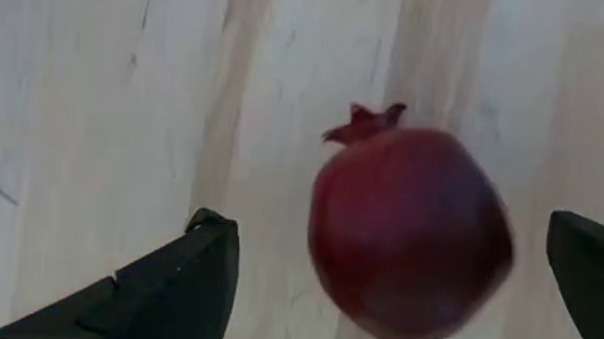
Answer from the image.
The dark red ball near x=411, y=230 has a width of 4.2 centimeters.
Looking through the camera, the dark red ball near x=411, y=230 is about 8.9 centimeters away.
